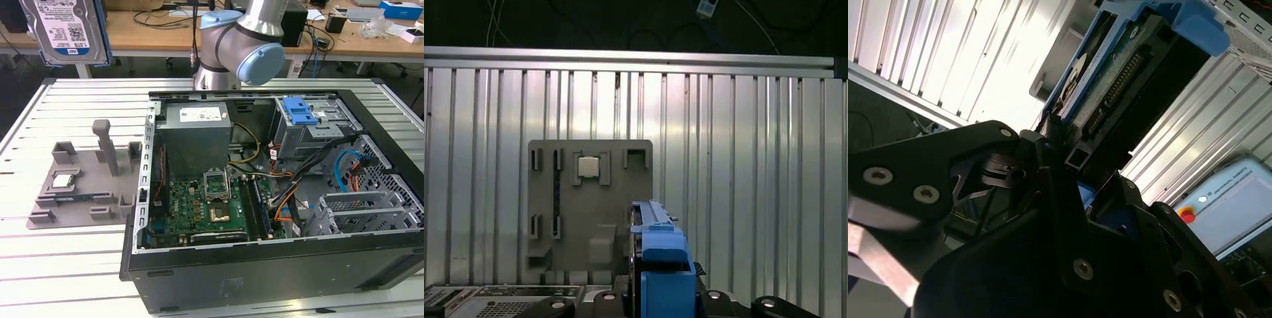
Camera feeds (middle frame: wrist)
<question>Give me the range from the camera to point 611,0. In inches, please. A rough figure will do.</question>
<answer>53 inches</answer>
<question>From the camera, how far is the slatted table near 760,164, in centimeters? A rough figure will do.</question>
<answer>52 centimeters</answer>
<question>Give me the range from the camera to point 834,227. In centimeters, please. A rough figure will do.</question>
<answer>52 centimeters</answer>
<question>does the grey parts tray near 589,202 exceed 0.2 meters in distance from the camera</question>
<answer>Yep</answer>
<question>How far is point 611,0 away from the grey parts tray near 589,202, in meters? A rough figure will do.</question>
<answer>1.17 meters</answer>
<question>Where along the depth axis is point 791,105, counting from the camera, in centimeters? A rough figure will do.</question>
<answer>52 centimeters</answer>
